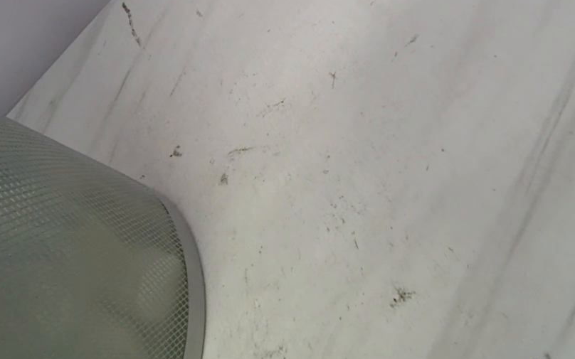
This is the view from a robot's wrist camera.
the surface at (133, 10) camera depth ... 47.0cm
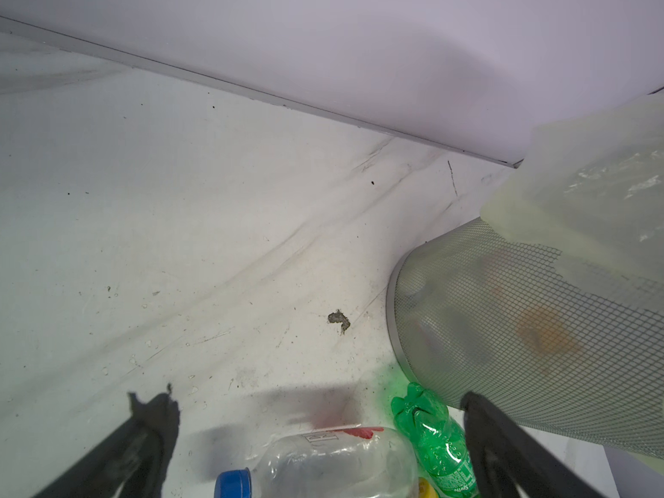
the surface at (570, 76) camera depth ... 47.6cm
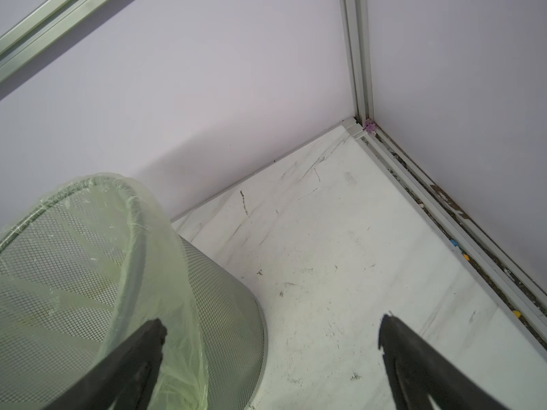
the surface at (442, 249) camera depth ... 34.0cm
